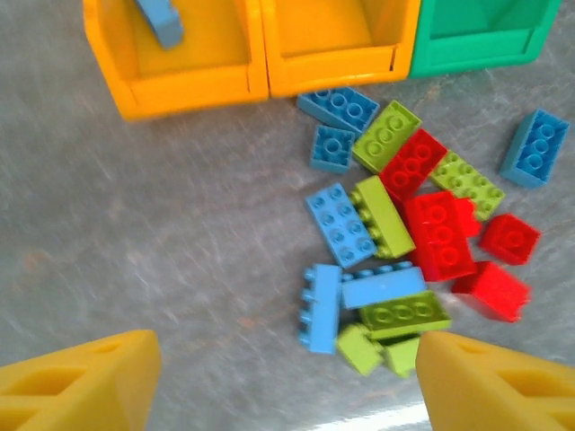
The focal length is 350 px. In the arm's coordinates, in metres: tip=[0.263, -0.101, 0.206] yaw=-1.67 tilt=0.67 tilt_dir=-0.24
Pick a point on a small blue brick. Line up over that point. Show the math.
Small blue brick: pixel (342, 108)
Going straight down, the gripper lands at: (263, 309)
Offset right in the picture ≈ 0.067 m
Offset up in the picture ≈ 0.166 m
Picture right, in the arm's axes = (cos(yaw), sin(yaw)) = (cos(-1.67), sin(-1.67)) = (-0.099, -0.995)
Picture up, in the arm's axes = (-sin(yaw), cos(yaw)) = (0.995, -0.099)
Move = offset right × picture right + offset up × picture up = 0.067 × (-0.099, -0.995) + 0.166 × (0.995, -0.099) = (0.159, -0.083) m
Target = tip + move = (0.263, -0.101) + (0.159, -0.083) = (0.422, -0.184) m
Distance to move = √(0.159² + (-0.083)²) = 0.179 m
Lined up before the move (within 0.02 m)? 0.179 ≥ 0.02, so no
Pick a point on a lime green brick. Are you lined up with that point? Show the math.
Lime green brick: pixel (396, 123)
Going straight down, the gripper lands at: (263, 309)
Offset right in the picture ≈ 0.119 m
Offset up in the picture ≈ 0.161 m
Picture right, in the arm's axes = (cos(yaw), sin(yaw)) = (cos(-1.67), sin(-1.67)) = (-0.099, -0.995)
Picture up, in the arm's axes = (-sin(yaw), cos(yaw)) = (0.995, -0.099)
Move = offset right × picture right + offset up × picture up = 0.119 × (-0.099, -0.995) + 0.161 × (0.995, -0.099) = (0.148, -0.134) m
Target = tip + move = (0.263, -0.101) + (0.148, -0.134) = (0.411, -0.235) m
Distance to move = √(0.148² + (-0.134)²) = 0.200 m
Lined up (within 0.02 m)? 0.200 ≥ 0.02, so no
